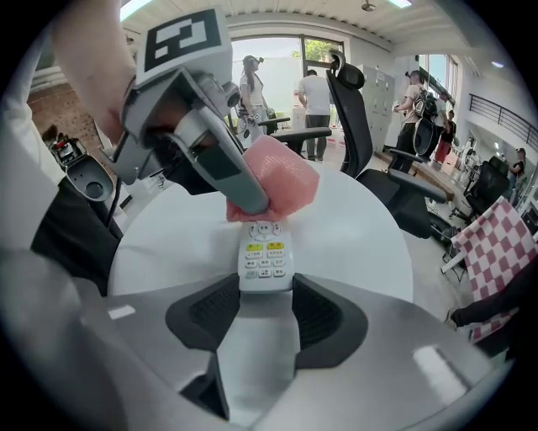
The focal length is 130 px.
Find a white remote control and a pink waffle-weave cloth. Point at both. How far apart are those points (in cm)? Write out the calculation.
White remote control: pixel (264, 258), depth ≈ 10.4 cm
Pink waffle-weave cloth: pixel (282, 188), depth ≈ 11.3 cm
Difference in the image plane ≈ 6.3 cm
Depth difference = 11.3 - 10.4 = 0.9 cm
Straight-line distance = √(difference in the image plane² + depth difference²) = √(6.3² + 0.9²) = 6.4 cm
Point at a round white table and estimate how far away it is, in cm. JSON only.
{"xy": [353, 232], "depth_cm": 15.8}
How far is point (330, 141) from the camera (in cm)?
245.2
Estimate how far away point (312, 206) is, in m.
0.204
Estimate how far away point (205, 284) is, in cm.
7.1
